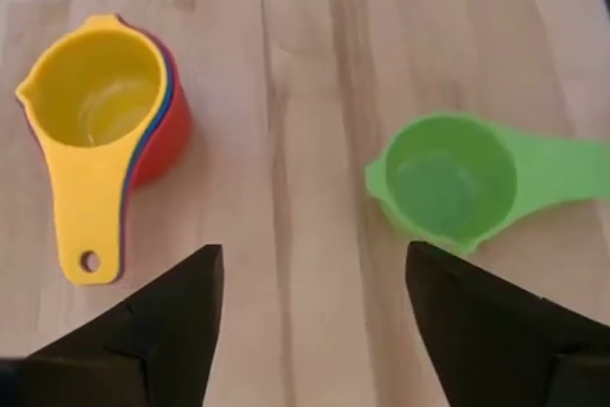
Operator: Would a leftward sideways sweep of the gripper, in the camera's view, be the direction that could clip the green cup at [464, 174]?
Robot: no
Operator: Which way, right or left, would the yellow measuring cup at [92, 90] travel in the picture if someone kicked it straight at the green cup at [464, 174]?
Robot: right
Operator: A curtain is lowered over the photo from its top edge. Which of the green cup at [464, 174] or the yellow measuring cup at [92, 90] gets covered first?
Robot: the yellow measuring cup
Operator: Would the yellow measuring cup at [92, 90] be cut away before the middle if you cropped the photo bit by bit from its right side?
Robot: no
